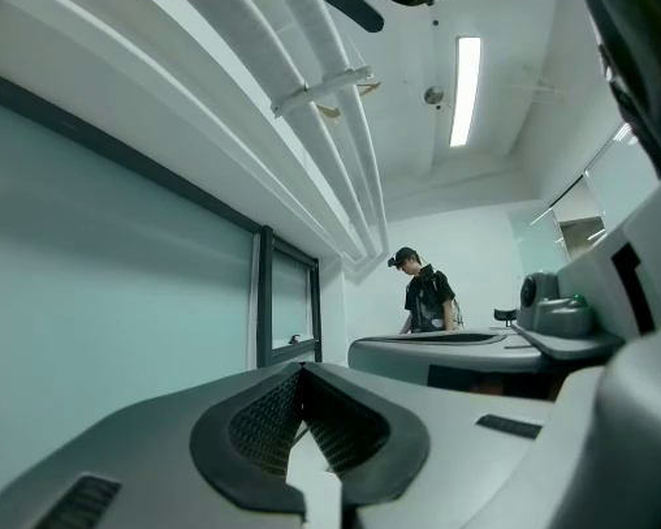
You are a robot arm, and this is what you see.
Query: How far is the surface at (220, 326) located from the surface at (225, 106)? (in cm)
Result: 104.0 centimeters or so.
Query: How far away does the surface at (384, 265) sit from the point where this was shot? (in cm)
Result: That's 285.9 centimeters.
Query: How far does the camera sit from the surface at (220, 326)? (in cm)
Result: About 89.9 centimeters.
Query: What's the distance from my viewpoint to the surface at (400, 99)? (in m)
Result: It's roughly 1.792 meters from the lens.
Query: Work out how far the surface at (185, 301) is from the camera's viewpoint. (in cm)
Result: Approximately 72.2 centimeters.
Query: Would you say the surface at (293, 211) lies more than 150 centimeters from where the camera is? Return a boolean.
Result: False
